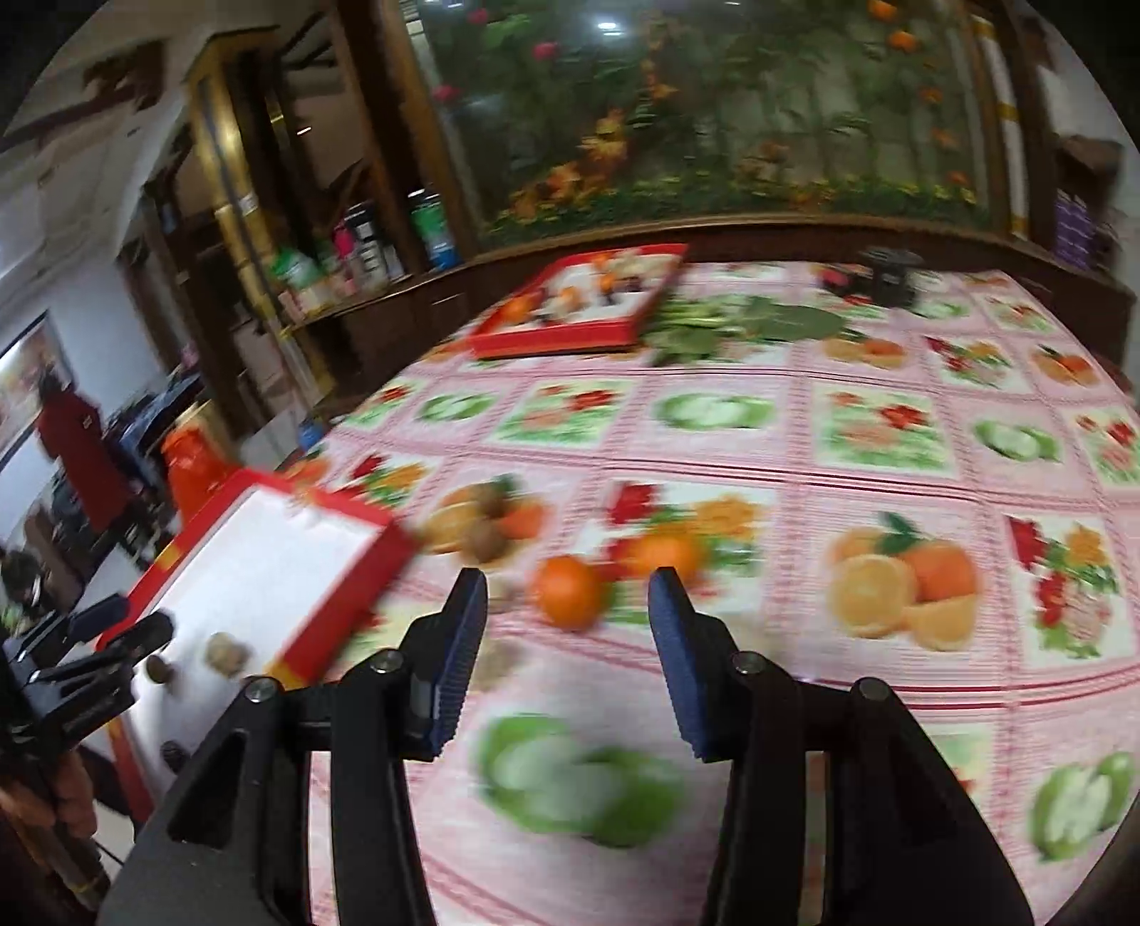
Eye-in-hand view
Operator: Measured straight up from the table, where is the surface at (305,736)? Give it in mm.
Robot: 111
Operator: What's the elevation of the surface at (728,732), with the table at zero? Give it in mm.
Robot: 94
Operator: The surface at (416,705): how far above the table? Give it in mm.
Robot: 108
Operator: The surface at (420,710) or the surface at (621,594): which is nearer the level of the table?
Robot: surface at (621,594)
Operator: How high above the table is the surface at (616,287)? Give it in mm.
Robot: 17
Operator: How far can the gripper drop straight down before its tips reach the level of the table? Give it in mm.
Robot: 68
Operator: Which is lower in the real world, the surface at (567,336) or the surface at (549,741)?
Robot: surface at (549,741)
